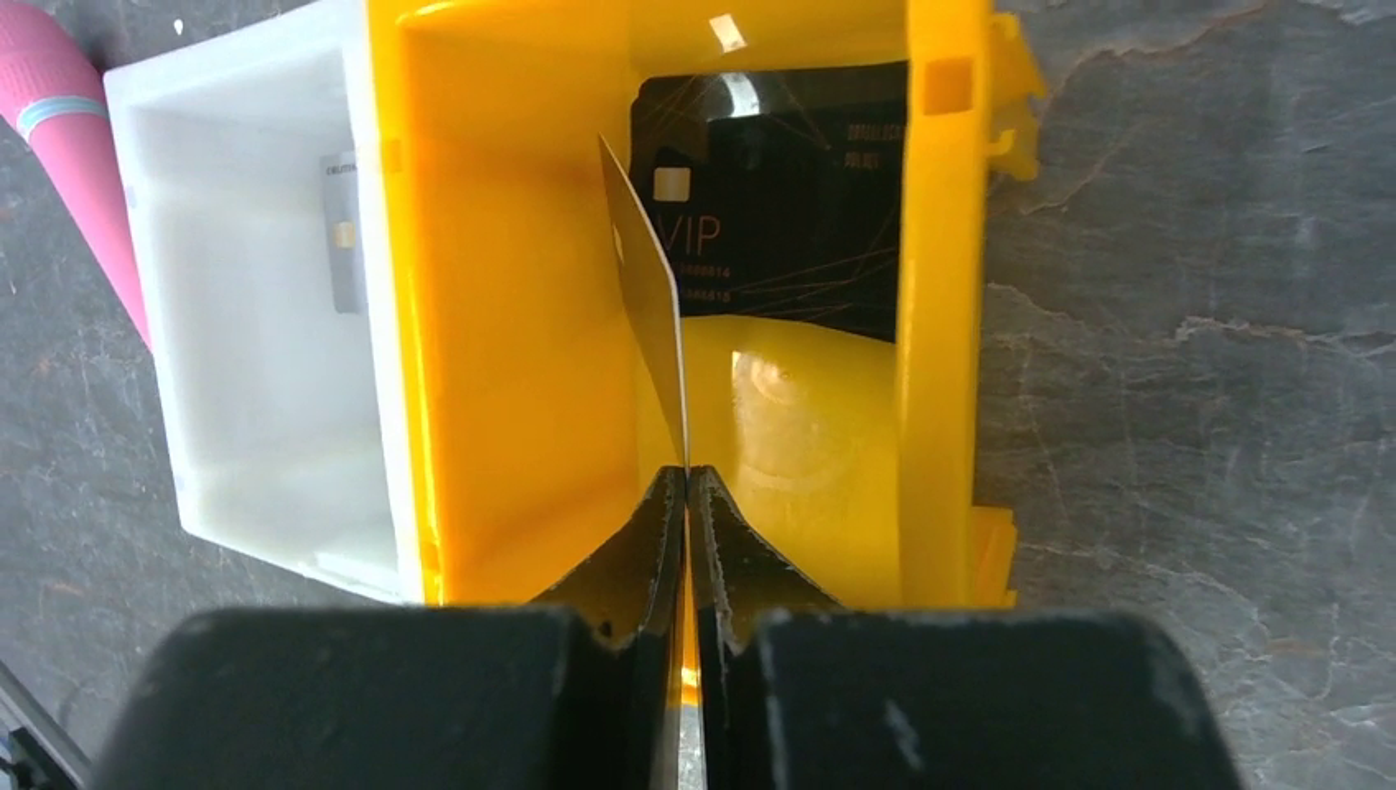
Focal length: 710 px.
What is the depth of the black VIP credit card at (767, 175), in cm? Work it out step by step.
Actual size ≈ 5.9 cm
Opposite edges: (763, 316), (770, 73)
Apparent size = sqrt((770 - 763)^2 + (316 - 73)^2) = 243 px
Depth = focal length * actual size / apparent size = 710 * 5.9 / 243 = 17.2 cm
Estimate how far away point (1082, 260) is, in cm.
15.8
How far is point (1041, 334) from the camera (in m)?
0.164
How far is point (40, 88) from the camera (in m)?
0.330
